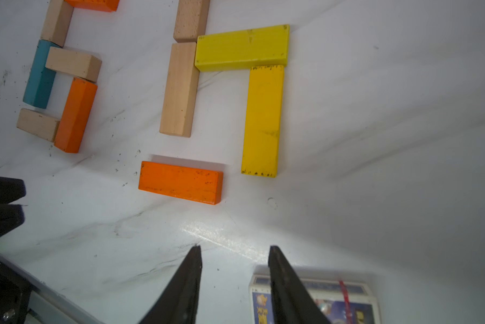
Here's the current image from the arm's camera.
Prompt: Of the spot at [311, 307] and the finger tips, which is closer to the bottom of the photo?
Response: the spot at [311, 307]

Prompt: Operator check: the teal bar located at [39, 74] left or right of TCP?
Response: left

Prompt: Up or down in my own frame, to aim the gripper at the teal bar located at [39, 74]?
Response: up

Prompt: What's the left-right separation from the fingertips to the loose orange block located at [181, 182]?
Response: left by 5.2cm

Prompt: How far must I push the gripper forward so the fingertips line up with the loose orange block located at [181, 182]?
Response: around 8.4cm

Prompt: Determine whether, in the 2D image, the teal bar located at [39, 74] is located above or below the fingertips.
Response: above

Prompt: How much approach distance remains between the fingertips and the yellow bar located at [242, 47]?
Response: around 12.8cm

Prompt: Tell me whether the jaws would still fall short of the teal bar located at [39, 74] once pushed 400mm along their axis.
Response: no

